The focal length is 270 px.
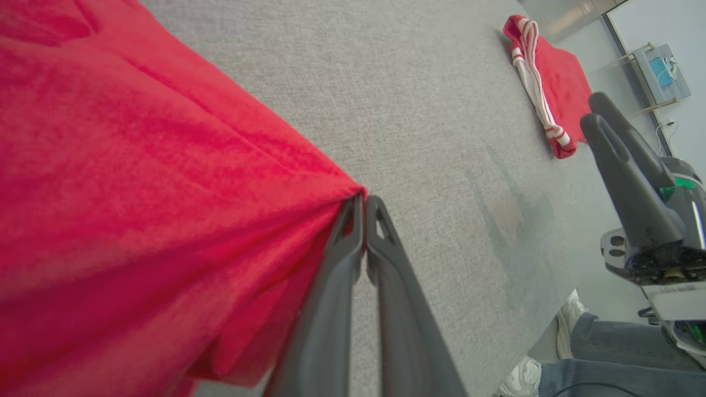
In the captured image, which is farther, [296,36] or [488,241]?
[488,241]

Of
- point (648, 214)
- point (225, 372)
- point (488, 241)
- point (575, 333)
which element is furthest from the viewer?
point (575, 333)

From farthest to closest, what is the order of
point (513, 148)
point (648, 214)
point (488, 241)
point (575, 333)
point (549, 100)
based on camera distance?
point (575, 333) > point (549, 100) > point (513, 148) > point (488, 241) > point (648, 214)

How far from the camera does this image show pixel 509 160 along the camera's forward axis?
26.5cm

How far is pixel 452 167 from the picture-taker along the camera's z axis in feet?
0.686

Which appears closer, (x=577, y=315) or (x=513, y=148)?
(x=513, y=148)

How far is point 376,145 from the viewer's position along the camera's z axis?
0.567 ft

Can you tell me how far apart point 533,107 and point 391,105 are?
0.252 metres

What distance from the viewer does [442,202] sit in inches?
7.64

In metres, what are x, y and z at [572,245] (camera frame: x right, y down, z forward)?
(0.271, 0.068, 0.322)

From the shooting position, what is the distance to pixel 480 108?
257 millimetres

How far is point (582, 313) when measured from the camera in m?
0.776

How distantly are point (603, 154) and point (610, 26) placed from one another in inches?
153.80

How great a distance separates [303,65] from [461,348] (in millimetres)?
214

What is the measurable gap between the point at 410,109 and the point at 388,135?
35mm

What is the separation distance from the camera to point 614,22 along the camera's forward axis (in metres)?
2.573

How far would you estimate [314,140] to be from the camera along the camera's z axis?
0.492 feet

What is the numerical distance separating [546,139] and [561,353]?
2.543ft

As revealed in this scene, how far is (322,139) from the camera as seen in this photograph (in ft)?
0.500

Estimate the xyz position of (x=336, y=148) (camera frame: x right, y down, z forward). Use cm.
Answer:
(-0.9, -2.5, 15.6)

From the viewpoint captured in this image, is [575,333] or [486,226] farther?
[575,333]

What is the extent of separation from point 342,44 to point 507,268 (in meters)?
0.222

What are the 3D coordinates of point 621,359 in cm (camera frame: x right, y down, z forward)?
(65.8, 41.4, 61.2)
